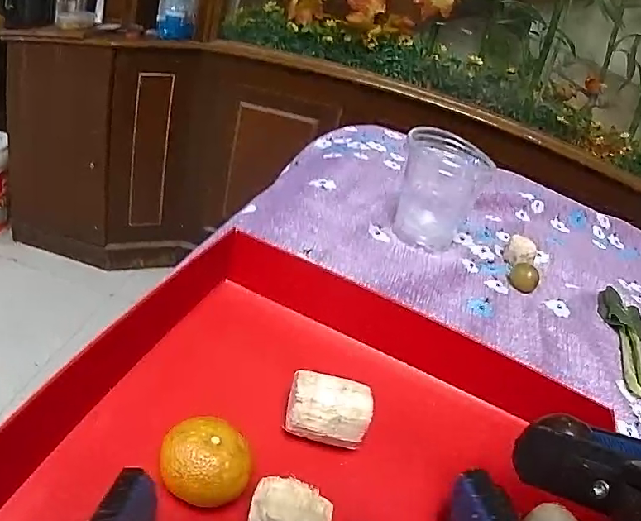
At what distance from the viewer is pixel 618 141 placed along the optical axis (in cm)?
122.4

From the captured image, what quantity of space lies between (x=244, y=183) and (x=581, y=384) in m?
1.27

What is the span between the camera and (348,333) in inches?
10.72

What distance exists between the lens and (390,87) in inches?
48.69

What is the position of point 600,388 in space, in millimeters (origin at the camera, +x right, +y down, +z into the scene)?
(197, 82, 307)

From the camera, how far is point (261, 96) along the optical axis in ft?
4.39

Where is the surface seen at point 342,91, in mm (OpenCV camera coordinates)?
(59, -445, 1282)

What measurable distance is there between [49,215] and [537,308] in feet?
5.01

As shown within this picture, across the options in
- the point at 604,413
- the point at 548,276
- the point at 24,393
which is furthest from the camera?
the point at 24,393

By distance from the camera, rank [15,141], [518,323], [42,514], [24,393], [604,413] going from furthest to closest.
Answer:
1. [15,141]
2. [24,393]
3. [518,323]
4. [604,413]
5. [42,514]

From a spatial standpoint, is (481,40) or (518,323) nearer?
(518,323)

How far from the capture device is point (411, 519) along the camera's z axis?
0.18m

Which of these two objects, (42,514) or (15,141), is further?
(15,141)

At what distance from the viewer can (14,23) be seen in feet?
3.93

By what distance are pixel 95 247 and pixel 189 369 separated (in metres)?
1.42

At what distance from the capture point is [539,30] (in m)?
1.17

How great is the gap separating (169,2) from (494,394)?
4.421 feet

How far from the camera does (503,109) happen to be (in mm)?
1268

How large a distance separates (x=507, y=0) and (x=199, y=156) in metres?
0.97

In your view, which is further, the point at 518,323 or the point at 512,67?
the point at 512,67

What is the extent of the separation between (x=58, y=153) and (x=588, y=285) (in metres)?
1.43

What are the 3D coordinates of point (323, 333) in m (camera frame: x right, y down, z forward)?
(0.002, 0.039, 0.270)

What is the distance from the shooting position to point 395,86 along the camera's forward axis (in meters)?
1.24
